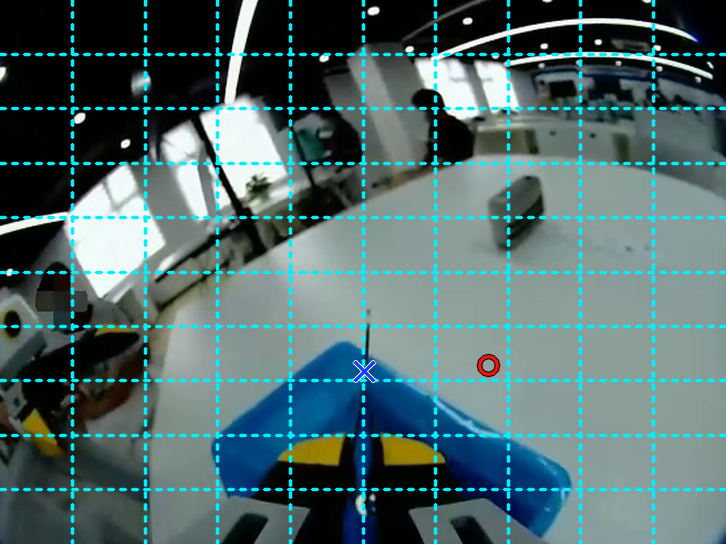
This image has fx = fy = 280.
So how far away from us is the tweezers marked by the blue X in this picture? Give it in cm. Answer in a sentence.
It's roughly 17.2 centimeters from the lens.
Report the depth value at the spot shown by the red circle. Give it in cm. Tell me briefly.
18.8 centimeters, roughly.
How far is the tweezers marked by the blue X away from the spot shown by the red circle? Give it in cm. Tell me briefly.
roughly 9.7 centimeters
